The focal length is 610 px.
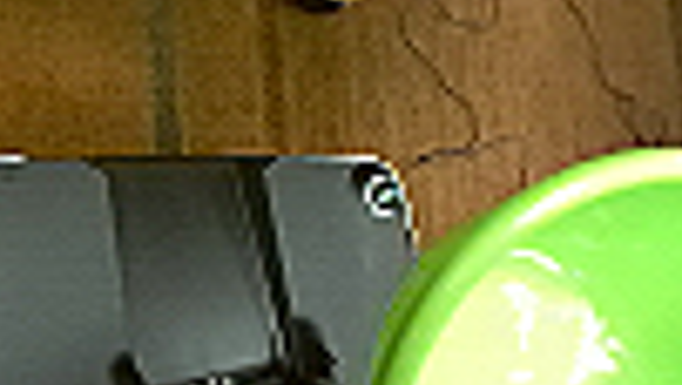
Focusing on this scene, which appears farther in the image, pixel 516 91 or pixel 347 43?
pixel 516 91

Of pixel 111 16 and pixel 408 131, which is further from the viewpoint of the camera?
pixel 408 131

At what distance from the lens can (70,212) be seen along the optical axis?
1.756 ft

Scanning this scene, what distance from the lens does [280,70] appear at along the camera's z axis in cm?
108.9

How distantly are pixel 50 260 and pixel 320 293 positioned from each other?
1.034ft

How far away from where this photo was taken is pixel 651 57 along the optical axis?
2.16 metres

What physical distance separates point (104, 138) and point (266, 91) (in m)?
0.32

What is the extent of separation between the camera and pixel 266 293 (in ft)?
2.25

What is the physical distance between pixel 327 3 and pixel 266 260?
24.67 inches

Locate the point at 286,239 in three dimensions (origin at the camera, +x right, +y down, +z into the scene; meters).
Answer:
(-0.063, 0.054, 0.706)

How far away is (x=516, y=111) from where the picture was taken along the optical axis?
62.21 inches

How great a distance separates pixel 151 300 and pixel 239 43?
1.880 feet

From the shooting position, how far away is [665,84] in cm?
220.9

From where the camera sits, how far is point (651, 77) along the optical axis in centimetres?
213.9

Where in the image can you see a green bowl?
[604, 320]

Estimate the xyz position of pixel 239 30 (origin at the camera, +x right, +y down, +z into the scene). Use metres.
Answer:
(-0.176, -0.282, 1.039)

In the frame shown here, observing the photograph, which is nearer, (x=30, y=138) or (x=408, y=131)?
(x=30, y=138)

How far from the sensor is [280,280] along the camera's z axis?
2.285ft
